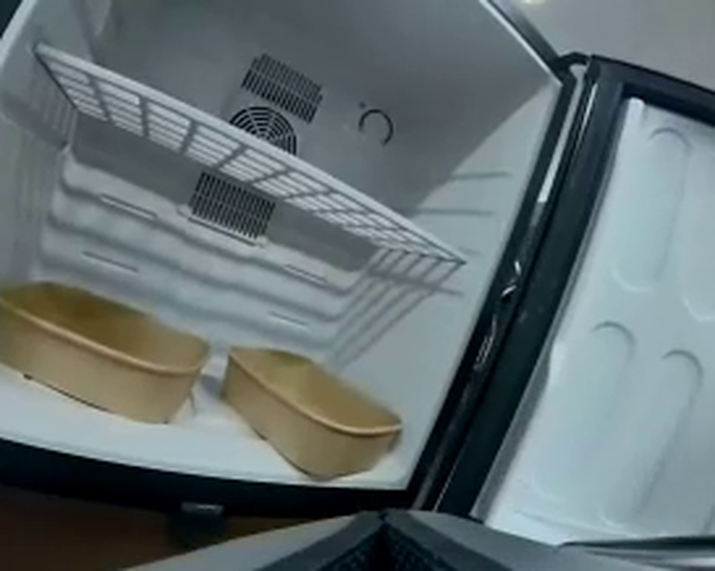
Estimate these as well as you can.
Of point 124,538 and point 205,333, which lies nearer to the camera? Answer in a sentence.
Measured from the camera, the closer of point 124,538 and point 205,333 is point 124,538.
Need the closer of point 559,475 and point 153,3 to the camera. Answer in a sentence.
Between point 559,475 and point 153,3, the one more in the foreground is point 559,475.
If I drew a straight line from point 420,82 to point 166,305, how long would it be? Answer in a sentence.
Between point 420,82 and point 166,305, the distance is 37.5 cm.
